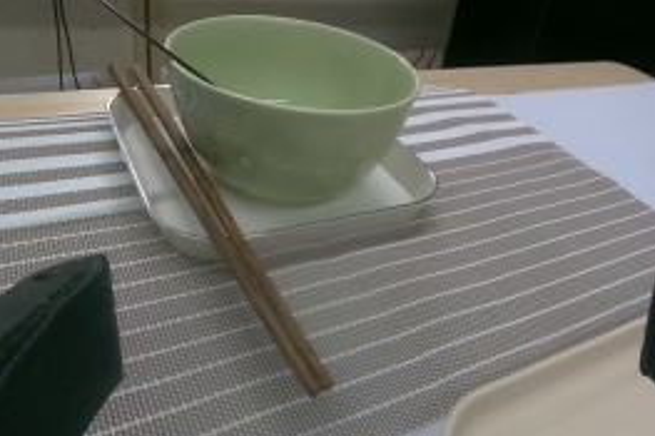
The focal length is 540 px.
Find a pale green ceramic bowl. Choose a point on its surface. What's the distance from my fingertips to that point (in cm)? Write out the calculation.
Where the fingertips would meet: at (372, 272), depth ≈ 11.4 cm
Pale green ceramic bowl: at (295, 118), depth ≈ 21.7 cm
Ahead = object depth - fingertip depth = 21.7 - 11.4 = 10.3 cm
Right of the fingertips ≈ -2.2 cm
Down from the fingertips ≈ -5.5 cm
Distance = sqrt(ahead^2 + right^2 + down^2) = sqrt(10.3^2 + (-2.2)^2 + (-5.5)^2) = 11.9 cm
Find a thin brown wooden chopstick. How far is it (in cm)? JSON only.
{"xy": [240, 257], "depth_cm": 22.0}
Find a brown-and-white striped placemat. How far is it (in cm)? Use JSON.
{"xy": [437, 300], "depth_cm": 24.2}
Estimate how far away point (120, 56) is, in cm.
133.7
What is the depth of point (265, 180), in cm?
24.9
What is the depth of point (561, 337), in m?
0.235
